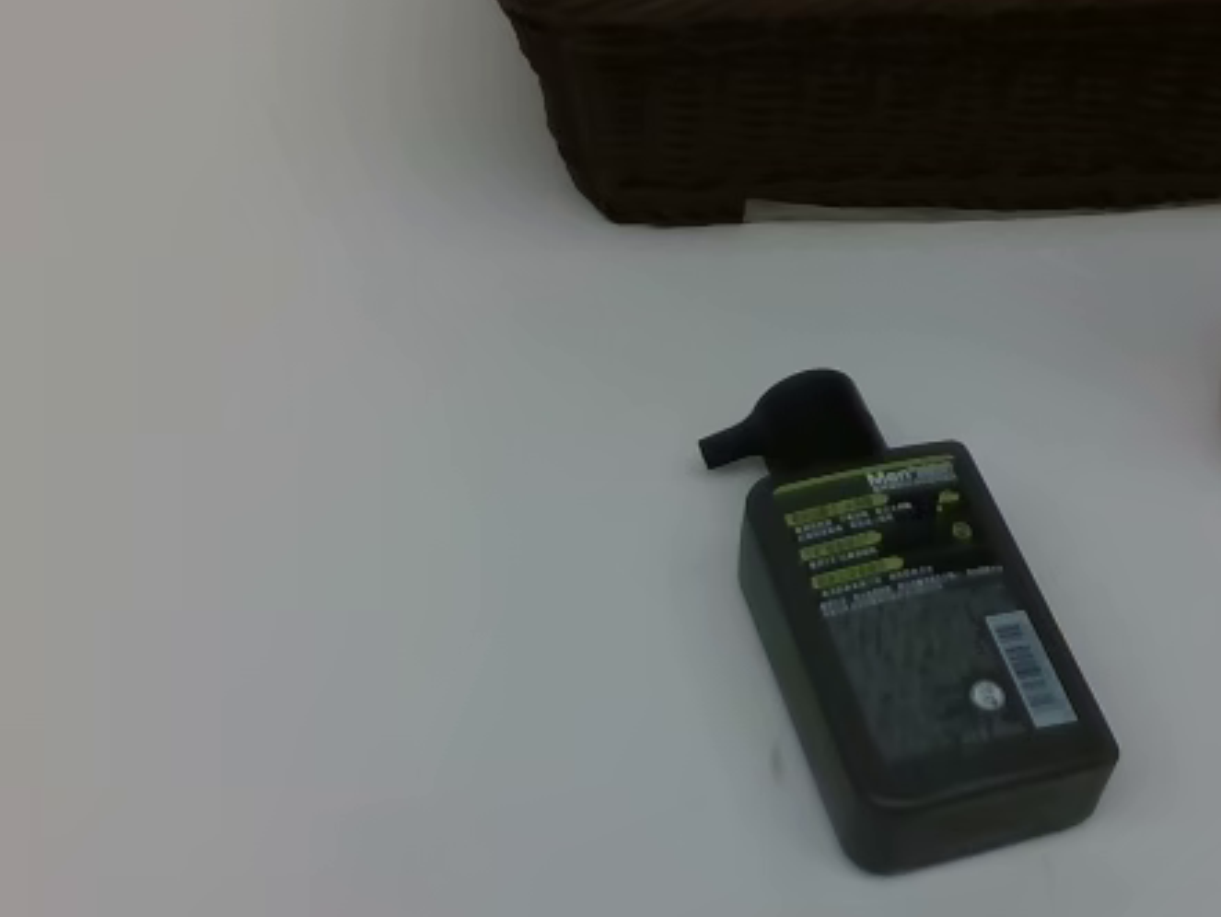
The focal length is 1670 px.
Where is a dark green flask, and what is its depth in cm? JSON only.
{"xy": [915, 650], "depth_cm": 39.5}
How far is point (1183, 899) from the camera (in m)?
0.40
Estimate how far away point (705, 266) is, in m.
0.53
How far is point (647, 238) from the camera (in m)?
0.54
